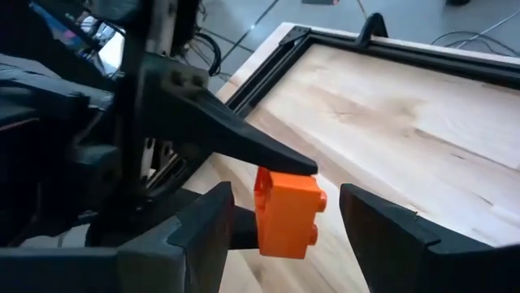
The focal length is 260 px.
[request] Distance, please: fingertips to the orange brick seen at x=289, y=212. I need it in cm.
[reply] 0.9 centimeters.
